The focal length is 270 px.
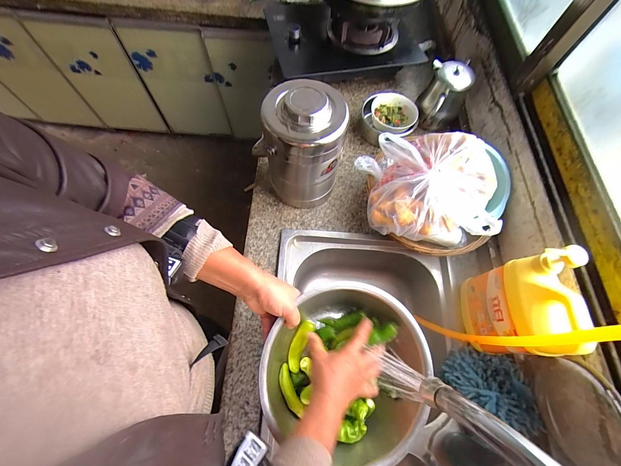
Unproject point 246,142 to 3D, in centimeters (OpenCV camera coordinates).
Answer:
(-41.4, -58.3, 173.3)

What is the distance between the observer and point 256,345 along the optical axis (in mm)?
536

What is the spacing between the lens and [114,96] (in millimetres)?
1502

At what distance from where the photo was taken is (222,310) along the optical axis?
653 mm

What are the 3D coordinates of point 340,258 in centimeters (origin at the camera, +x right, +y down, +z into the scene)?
(8.3, 7.1, 73.7)

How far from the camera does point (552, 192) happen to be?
19.89 inches

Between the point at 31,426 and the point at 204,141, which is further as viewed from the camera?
the point at 204,141

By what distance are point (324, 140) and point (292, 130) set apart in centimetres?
6.3

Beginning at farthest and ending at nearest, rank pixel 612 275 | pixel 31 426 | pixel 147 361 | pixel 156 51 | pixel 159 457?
pixel 156 51, pixel 612 275, pixel 147 361, pixel 159 457, pixel 31 426

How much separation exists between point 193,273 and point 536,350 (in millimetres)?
511

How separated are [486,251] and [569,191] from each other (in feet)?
0.60

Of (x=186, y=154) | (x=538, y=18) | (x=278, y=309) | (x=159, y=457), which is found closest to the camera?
(x=159, y=457)

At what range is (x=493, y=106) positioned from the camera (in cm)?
65.8

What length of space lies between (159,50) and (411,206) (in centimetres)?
139.7

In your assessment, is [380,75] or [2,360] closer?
[2,360]

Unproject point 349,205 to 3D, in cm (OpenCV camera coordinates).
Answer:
(10.0, -7.0, 68.7)

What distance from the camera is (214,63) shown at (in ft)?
4.14

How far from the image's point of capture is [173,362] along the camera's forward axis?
0.21 meters

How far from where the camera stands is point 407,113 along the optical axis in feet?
2.55

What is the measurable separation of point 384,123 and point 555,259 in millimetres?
508

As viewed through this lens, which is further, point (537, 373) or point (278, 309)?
point (537, 373)

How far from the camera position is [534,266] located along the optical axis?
16.42 inches

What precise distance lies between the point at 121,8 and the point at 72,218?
1.37 meters
